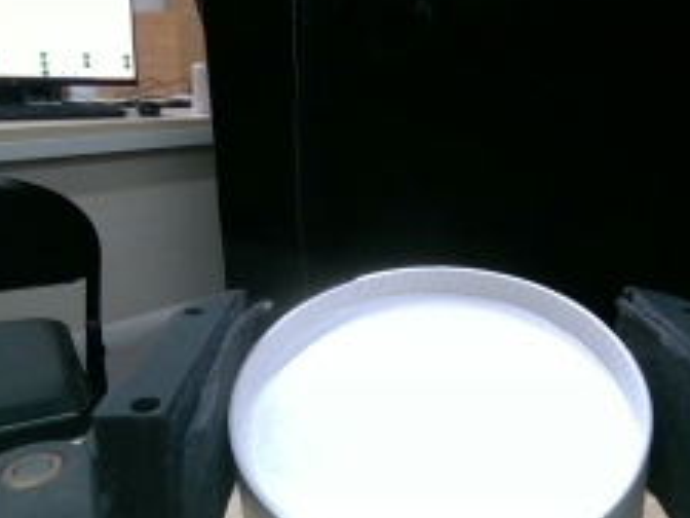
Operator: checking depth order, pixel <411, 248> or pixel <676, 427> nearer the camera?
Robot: pixel <676, 427>
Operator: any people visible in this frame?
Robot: No, nobody in view.
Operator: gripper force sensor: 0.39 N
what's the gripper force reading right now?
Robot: The gripper force sensor reads 0.39 N.
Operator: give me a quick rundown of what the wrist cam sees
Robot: A round white object with a raised rim sits between two dark gripper fingers, with its top face blown out by glare. Behind it is a large black surface, and on the left there's a black chair in front of a desk with a monitor on it.
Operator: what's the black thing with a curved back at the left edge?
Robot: It's a chair.
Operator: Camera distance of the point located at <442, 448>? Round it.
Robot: approximately 8 cm
